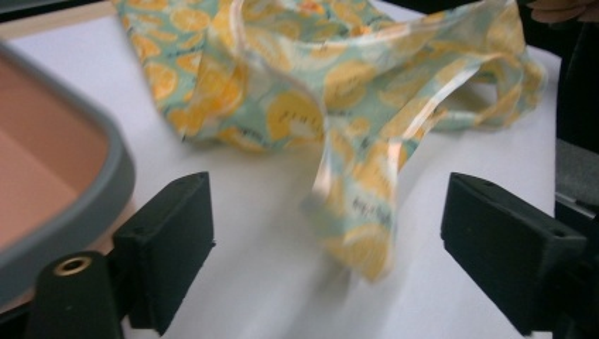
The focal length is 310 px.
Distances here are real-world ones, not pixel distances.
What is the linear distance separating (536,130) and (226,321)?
339 mm

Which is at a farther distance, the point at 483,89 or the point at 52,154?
the point at 483,89

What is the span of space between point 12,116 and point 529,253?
0.860ft

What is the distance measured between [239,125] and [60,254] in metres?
0.14

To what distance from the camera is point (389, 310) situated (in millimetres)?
171

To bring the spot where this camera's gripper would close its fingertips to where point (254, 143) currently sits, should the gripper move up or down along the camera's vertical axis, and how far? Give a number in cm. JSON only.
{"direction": "up", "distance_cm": 2.7}

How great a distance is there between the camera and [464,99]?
1.073 ft

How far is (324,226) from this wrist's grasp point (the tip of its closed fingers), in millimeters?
52

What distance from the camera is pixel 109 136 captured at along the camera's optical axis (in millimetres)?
107

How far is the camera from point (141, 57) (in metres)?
0.30

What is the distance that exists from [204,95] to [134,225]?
6.01 inches

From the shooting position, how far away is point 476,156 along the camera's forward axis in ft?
0.89

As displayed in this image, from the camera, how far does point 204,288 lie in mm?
167

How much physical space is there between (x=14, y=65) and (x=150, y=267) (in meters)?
0.14

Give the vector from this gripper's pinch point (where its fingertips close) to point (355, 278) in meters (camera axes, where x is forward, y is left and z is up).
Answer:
(0.068, -0.023, -0.057)

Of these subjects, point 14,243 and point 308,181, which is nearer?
point 14,243

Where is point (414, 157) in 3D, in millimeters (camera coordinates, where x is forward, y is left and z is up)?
(260, -97, 10)

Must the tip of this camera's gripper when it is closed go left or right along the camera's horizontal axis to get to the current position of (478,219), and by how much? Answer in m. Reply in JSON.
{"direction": "right", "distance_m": 0.037}

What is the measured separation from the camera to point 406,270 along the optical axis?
18.9 cm

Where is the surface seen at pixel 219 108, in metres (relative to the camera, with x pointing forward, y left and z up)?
(0.205, 0.053, 0.041)

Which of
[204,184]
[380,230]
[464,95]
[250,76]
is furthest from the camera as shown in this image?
[464,95]

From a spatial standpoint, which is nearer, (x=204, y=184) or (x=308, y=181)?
(x=204, y=184)

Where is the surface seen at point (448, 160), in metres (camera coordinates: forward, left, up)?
(0.262, -0.127, 0.008)

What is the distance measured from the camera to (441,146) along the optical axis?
0.27 metres

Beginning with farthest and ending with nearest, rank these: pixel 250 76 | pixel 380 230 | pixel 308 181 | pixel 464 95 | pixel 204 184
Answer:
pixel 464 95
pixel 308 181
pixel 250 76
pixel 380 230
pixel 204 184

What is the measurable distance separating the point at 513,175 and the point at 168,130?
292 mm

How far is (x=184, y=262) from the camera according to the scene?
7.9 cm
